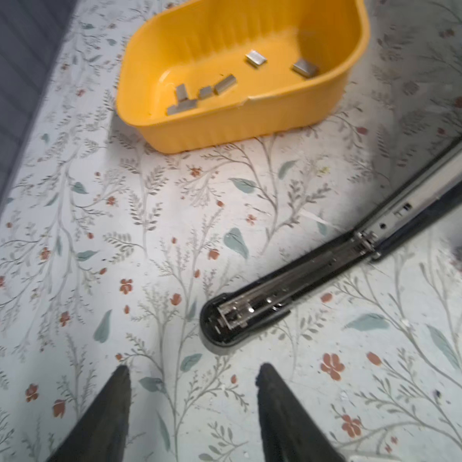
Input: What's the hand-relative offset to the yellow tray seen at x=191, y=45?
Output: 0 centimetres to the right / 14 centimetres up / 35 centimetres forward.
